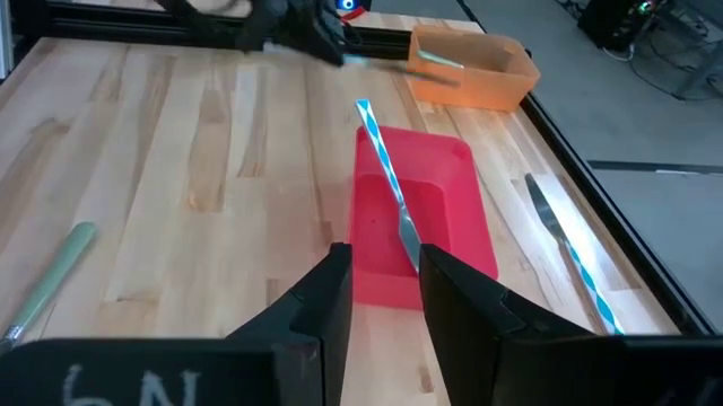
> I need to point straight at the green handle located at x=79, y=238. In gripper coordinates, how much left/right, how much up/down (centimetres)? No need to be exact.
left by 26 centimetres, then down by 9 centimetres
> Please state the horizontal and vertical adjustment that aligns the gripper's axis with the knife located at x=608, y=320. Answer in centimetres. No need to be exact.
right by 23 centimetres, then down by 18 centimetres
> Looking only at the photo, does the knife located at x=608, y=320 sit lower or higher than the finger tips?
lower
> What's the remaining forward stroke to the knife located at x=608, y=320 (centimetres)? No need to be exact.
19 centimetres
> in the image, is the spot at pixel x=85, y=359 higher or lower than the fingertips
lower
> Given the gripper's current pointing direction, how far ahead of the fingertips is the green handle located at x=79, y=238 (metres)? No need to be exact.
0.19 metres
